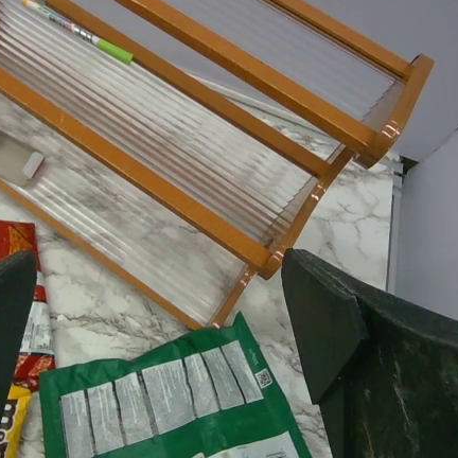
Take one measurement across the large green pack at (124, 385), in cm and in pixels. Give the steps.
Real span ≈ 23.6 cm
Endpoints: (40, 385), (279, 385)
Span in the image = 279 - 40 = 239 px
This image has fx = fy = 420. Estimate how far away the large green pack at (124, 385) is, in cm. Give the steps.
Depth = focal length × real span / span in the image = 420 × 23.6 / 239 = 41.5 cm
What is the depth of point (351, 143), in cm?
26.7
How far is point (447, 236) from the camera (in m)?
0.538
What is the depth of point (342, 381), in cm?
9.9
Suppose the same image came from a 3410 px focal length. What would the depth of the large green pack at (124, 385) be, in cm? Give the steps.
Depth = focal length × real span / span in the image = 3410 × 23.6 / 239 = 336.7 cm
